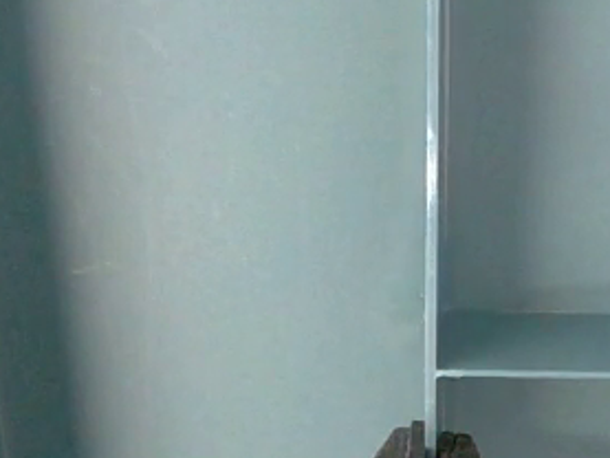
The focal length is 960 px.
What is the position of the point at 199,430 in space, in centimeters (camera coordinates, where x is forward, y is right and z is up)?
(15.8, -1.7, -3.3)

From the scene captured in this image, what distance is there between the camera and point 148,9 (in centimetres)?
14.5

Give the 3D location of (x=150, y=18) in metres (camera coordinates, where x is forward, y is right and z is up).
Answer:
(0.145, -0.021, 0.030)

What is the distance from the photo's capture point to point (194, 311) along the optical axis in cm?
15.4

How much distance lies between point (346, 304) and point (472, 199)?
0.025m

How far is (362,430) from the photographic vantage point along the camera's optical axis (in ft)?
0.500

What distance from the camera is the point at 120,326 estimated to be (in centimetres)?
15.7

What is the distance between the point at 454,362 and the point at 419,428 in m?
0.015

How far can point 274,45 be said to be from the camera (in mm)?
143

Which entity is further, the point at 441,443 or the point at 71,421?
the point at 71,421

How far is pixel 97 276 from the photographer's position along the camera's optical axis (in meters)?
0.155

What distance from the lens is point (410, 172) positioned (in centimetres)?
14.3

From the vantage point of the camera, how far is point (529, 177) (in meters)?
0.140

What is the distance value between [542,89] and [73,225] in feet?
0.242

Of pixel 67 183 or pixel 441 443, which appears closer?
pixel 441 443

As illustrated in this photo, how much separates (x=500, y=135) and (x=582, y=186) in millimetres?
14
